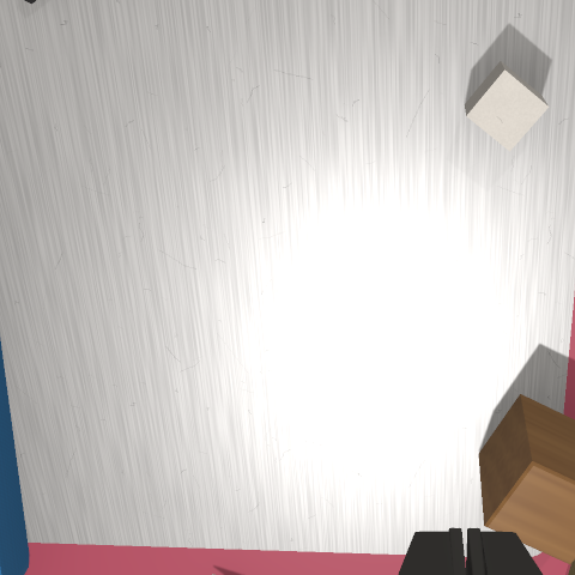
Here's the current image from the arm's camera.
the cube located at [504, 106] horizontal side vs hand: right
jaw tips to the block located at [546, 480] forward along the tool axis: 4.9 inches
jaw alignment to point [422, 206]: 0.1 inches to the left, 0.2 inches up
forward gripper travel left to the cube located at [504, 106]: 6.0 inches
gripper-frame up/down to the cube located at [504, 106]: 1.9 inches up
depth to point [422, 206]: 11.5 inches
